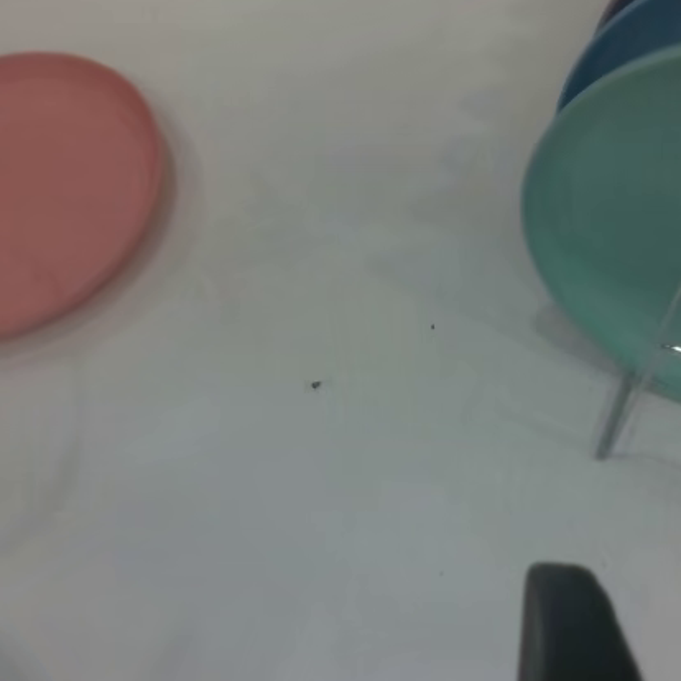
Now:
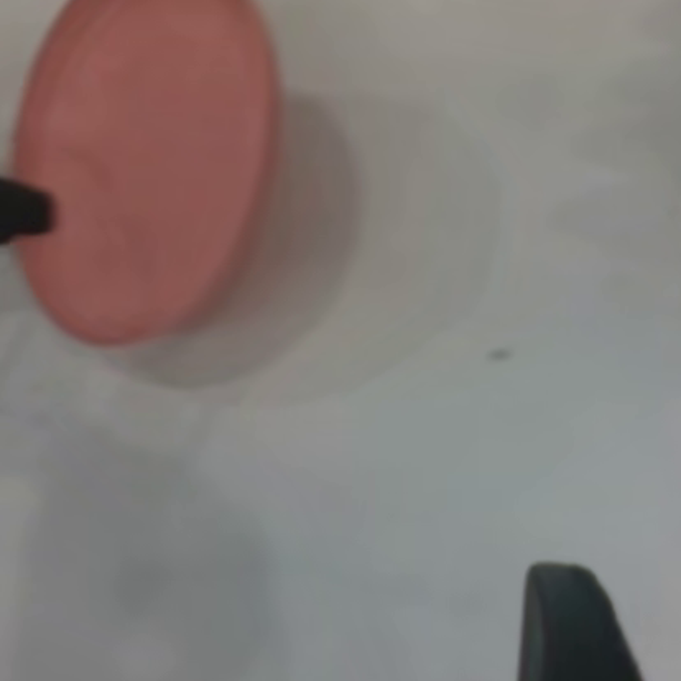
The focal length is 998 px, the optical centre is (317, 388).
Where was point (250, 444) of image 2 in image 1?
[72, 448]
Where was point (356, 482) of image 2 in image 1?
[175, 491]
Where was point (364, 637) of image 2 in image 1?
[169, 638]
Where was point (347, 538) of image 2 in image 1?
[162, 544]
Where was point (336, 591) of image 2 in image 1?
[146, 593]
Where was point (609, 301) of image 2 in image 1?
[421, 344]
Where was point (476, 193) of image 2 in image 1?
[311, 234]
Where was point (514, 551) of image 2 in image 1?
[318, 563]
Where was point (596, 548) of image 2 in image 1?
[392, 563]
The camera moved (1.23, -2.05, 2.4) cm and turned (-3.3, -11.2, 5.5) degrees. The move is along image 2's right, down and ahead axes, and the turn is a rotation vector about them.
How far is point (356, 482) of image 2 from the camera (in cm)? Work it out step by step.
Match in image 1: (175, 491)
Lens distortion: small
With the camera's turn undone = (175, 491) rotated by (3.3, 11.2, -5.5) degrees = (379, 436)
Disparity in y = 436 − 482 = -46 px
Pixels from centre = 436 − 388 = 48 px
Depth = (focal length × move down − pixels from centre × move ahead) / disparity = (998 × (-2.05) − 48 × 2.4) / (-46) = (-2045.9 − 115.2) / (-46) = -2161.1 / (-46) = 47.0 cm
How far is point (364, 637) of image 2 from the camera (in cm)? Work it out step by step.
Match in image 1: (169, 638)
Lens distortion: small
With the camera's turn undone = (169, 638) rotated by (3.3, 11.2, -5.5) degrees = (387, 579)
Disparity in y = 579 − 637 = -58 px
Pixels from centre = 579 − 388 = 191 px
Depth = (focal length × move down − pixels from centre × move ahead) / disparity = (998 × (-2.05) − 191 × 2.4) / (-58) = (-2045.9 − 458.4) / (-58) = -2504.3 / (-58) = 43.2 cm
